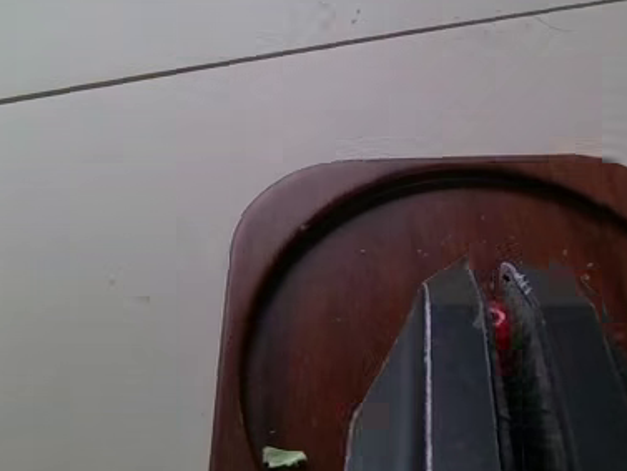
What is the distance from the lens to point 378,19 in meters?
0.213

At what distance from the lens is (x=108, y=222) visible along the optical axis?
0.171 m

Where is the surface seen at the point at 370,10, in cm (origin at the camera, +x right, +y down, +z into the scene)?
(1.9, -7.4, 21.5)

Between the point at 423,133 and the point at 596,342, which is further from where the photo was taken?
the point at 423,133

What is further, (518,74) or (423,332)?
(518,74)

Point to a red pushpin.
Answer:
(498, 320)

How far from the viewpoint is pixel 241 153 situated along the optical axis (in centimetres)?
17.9

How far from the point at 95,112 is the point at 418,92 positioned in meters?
0.093

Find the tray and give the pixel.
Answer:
(355, 345)

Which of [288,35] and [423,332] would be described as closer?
[423,332]

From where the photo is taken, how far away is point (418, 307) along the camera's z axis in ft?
0.282

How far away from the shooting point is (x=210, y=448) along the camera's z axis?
0.133m

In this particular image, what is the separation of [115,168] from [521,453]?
14.5 centimetres

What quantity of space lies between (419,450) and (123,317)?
0.108m

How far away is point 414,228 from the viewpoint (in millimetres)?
151

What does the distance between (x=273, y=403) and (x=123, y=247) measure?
0.063 metres

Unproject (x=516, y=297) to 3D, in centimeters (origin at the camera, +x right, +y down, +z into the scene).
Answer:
(2.7, 0.8, 8.4)

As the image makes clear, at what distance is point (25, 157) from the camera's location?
7.37 inches

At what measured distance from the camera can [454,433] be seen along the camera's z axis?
6.0 centimetres
